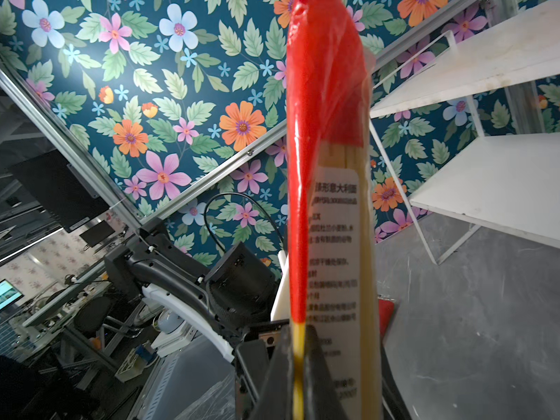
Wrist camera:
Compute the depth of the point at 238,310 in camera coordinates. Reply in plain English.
The distance between the lens and the point at 238,310 is 277mm.

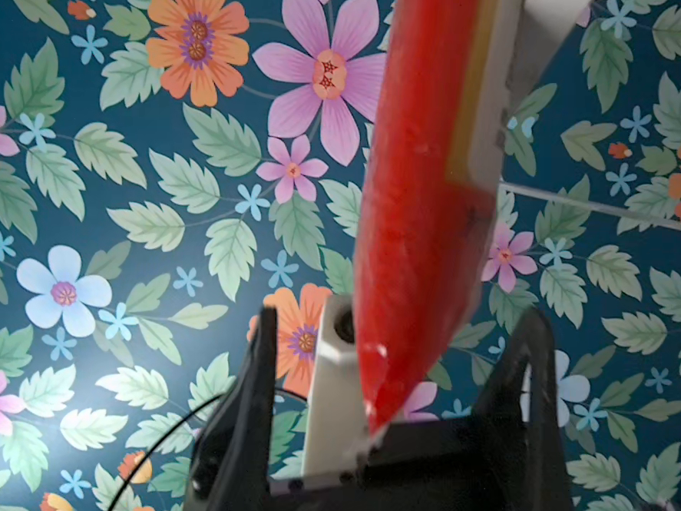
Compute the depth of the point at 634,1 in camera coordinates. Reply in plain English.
The distance between the lens and the point at 634,1 is 415mm.

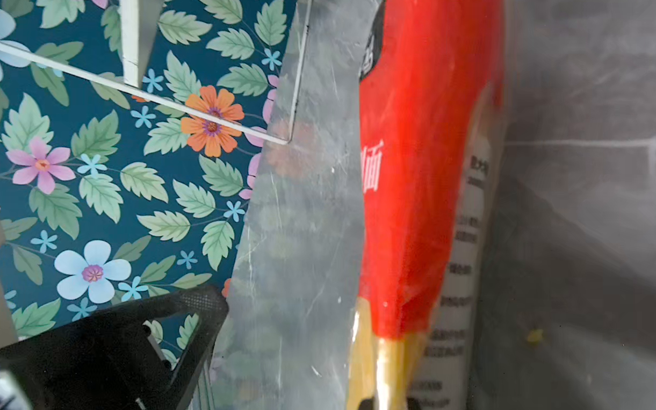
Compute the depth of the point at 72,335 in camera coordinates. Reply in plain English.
The distance between the lens and the point at 72,335 is 196mm.

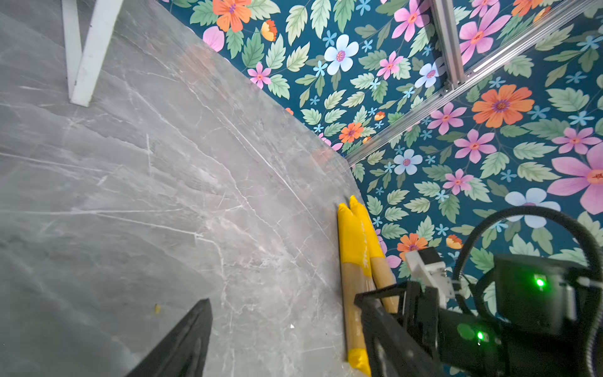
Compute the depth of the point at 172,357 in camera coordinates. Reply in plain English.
The distance between the lens and the point at 172,357 is 64mm.

